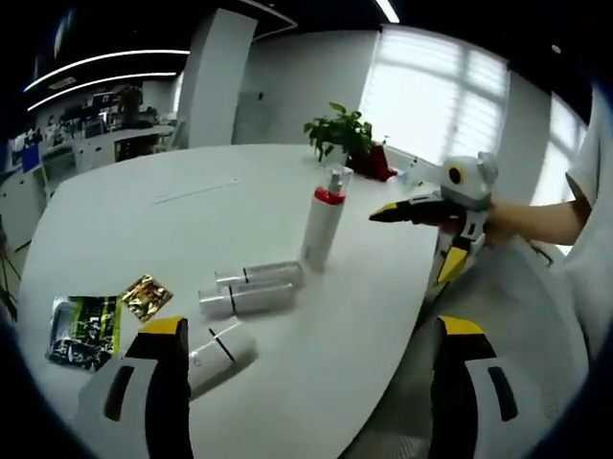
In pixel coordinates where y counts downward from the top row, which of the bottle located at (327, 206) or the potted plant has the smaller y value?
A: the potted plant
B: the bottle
A: the potted plant
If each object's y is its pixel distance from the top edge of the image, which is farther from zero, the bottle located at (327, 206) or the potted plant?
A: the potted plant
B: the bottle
B: the bottle
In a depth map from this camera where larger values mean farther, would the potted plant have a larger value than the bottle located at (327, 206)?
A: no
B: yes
B: yes
